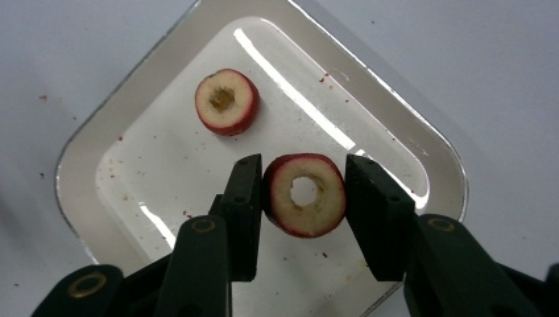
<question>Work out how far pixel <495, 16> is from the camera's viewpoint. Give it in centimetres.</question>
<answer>I'd estimate 13cm.</answer>
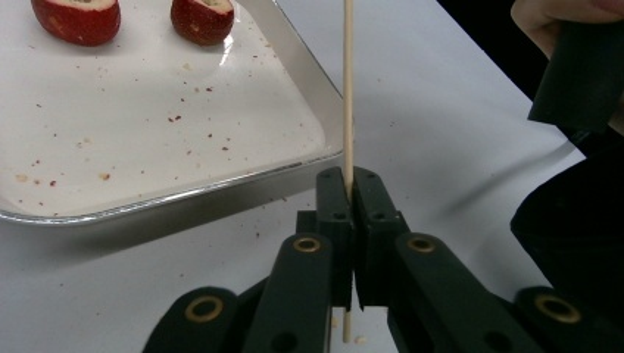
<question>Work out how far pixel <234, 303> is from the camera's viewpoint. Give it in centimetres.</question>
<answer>I'd estimate 6cm.</answer>
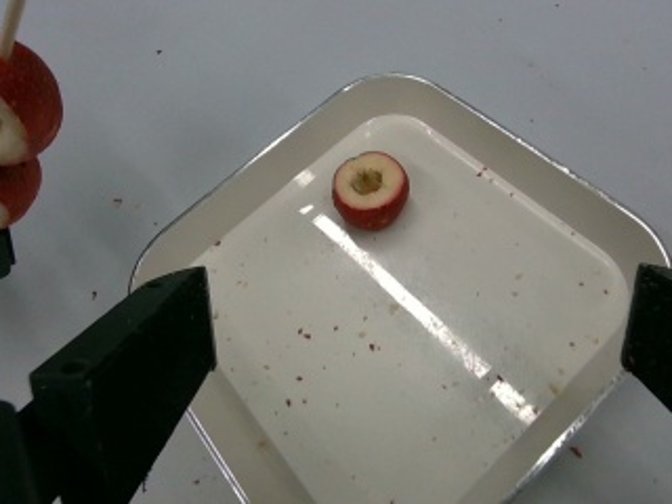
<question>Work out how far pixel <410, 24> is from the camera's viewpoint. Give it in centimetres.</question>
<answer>I'd estimate 23cm.</answer>
